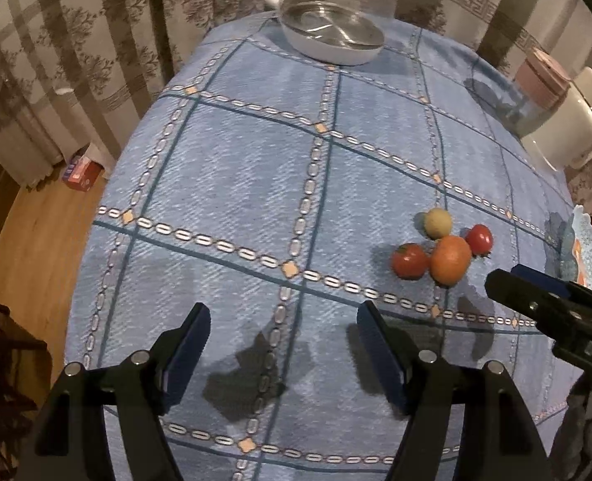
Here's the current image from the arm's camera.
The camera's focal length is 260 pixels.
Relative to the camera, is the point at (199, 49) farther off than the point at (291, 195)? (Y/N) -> Y
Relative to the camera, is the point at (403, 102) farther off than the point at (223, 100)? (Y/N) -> Y
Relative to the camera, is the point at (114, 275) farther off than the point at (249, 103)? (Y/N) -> N
